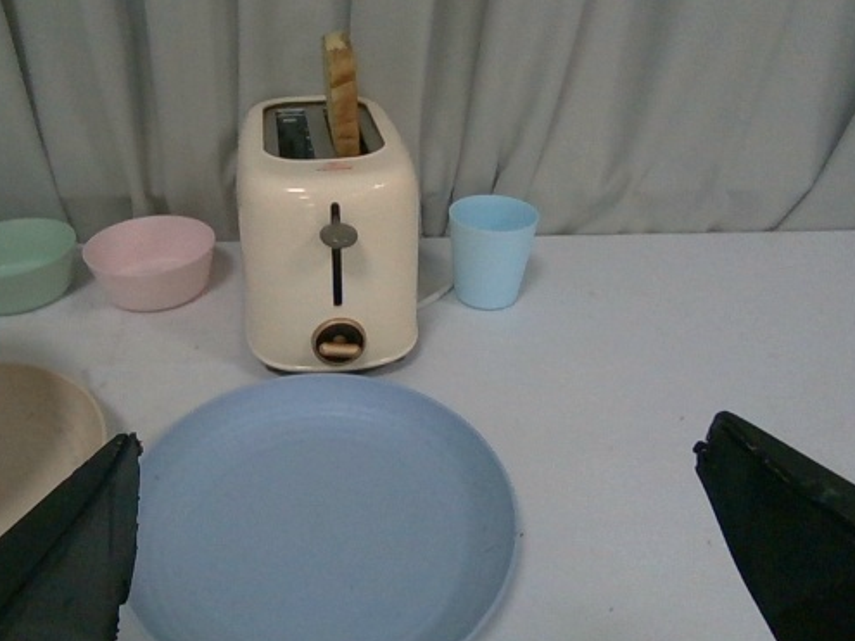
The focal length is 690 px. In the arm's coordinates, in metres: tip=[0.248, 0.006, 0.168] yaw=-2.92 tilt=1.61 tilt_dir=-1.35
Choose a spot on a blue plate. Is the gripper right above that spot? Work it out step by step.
Blue plate: at (322, 524)
Where the gripper would land: below the image
Gap right in the image ≈ -0.021 m
Gap up in the image ≈ 0.213 m
Image right, in the arm's axes = (cos(yaw), sin(yaw)) = (cos(-2.92), sin(-2.92)) = (-0.976, -0.220)
Image up, in the arm's axes = (-sin(yaw), cos(yaw)) = (0.220, -0.976)
Move = gap right × image right + gap up × image up = -0.021 × (-0.976, -0.220) + 0.213 × (0.220, -0.976) = (0.067, -0.203) m
New position = tip + move = (0.248, 0.006) + (0.067, -0.203) = (0.315, -0.197) m
Distance to move = √(0.067² + (-0.203)²) = 0.214 m
Lined up (within 0.02 m)? 0.214 ≥ 0.02, so no
